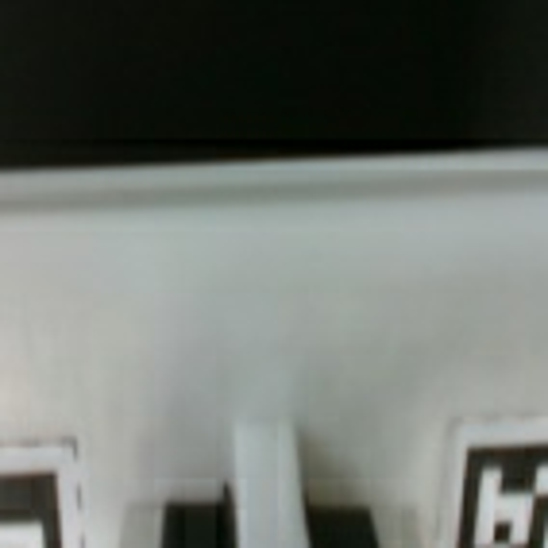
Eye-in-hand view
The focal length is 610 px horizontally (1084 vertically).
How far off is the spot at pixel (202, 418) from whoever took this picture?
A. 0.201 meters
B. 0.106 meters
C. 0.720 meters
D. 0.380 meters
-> B.
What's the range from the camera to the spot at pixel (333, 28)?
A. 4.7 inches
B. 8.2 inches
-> A.
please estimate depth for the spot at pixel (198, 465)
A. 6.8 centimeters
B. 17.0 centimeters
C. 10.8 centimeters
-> C.
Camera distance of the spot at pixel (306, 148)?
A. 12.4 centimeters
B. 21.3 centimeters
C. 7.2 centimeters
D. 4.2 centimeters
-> A.
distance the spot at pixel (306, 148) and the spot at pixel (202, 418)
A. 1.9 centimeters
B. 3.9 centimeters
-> B.
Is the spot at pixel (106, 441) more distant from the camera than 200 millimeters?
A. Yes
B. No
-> B.
